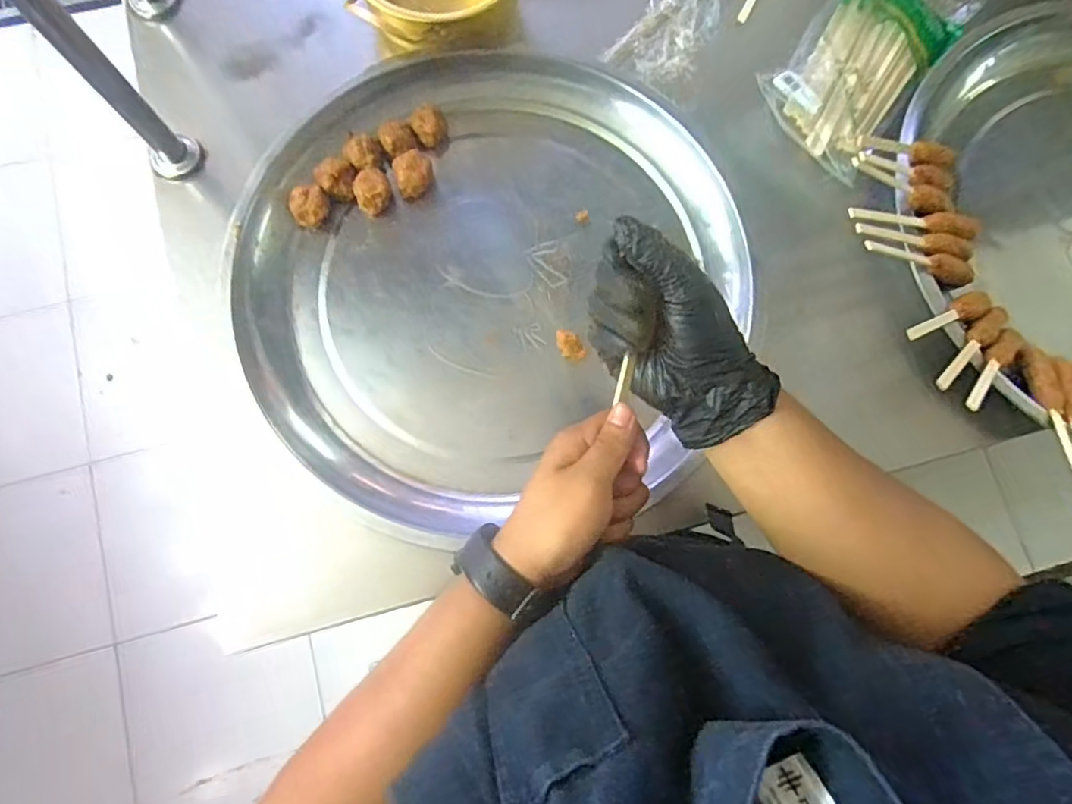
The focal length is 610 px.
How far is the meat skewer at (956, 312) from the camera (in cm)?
54.6
